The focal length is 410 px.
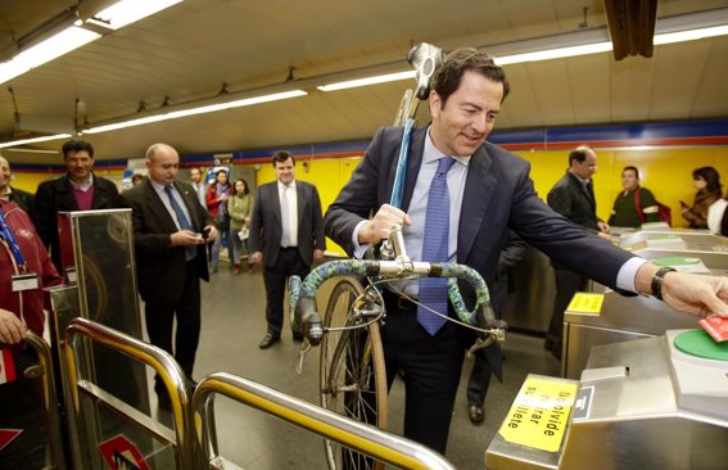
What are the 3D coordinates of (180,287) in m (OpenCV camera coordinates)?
(-1.12, 0.32, 2.56)

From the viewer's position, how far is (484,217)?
1.15m

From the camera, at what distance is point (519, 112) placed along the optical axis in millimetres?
6195

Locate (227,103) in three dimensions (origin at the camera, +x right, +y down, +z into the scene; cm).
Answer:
(-235, -228, 734)

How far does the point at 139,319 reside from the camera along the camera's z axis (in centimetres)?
195

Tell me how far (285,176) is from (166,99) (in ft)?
20.3

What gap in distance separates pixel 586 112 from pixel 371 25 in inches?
127

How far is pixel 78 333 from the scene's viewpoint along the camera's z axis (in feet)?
4.39

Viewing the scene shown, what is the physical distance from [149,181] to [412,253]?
6.77ft

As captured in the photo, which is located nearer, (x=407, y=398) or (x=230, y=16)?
(x=407, y=398)

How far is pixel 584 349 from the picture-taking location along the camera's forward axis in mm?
1330

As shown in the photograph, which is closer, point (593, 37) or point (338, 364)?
point (338, 364)

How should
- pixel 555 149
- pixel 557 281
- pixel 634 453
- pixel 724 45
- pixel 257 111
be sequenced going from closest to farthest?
pixel 634 453, pixel 557 281, pixel 724 45, pixel 555 149, pixel 257 111

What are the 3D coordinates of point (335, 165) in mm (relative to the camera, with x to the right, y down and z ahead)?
(-579, -1454, 8682)

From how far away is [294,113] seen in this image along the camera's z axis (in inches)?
316

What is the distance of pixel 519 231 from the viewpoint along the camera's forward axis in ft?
4.05

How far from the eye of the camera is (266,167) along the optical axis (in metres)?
10.1

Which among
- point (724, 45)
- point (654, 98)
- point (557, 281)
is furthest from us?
point (654, 98)

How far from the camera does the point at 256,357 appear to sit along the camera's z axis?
3434 mm

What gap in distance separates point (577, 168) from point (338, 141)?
6008 mm

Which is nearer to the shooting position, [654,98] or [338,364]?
[338,364]

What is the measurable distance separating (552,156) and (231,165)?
7.30 meters

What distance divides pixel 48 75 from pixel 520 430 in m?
9.08
